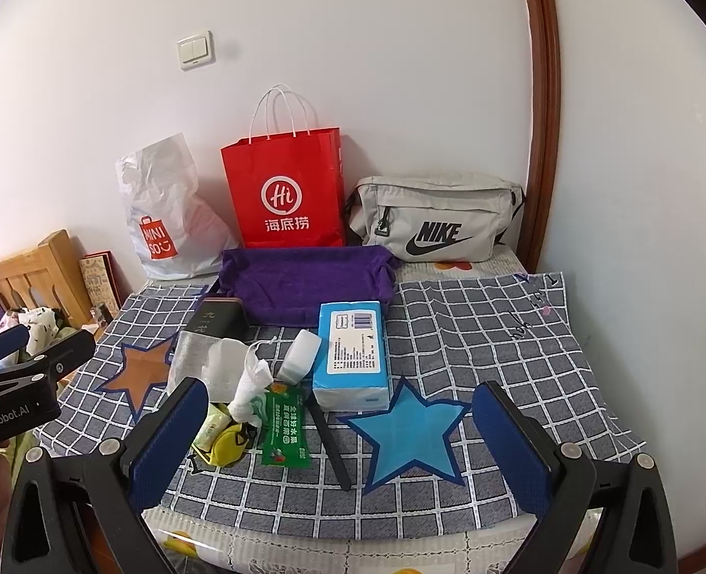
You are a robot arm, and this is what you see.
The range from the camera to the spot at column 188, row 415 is 8.9 centimeters.
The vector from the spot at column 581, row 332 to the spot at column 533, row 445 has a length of 66.4 centimeters.
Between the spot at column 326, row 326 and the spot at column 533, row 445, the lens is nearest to the spot at column 533, row 445.
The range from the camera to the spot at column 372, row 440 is 34.1 centimeters.
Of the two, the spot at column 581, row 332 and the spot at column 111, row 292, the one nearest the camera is the spot at column 581, row 332.
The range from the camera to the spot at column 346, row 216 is 69.9 centimeters.
